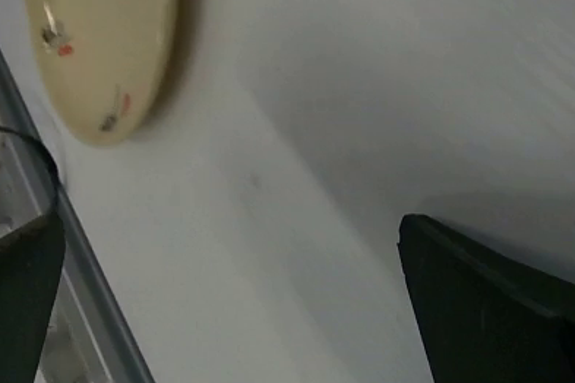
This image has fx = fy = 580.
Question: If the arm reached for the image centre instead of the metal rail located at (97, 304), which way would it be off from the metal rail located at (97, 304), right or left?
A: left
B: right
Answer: B

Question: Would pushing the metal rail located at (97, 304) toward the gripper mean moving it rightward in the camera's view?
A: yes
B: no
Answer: A

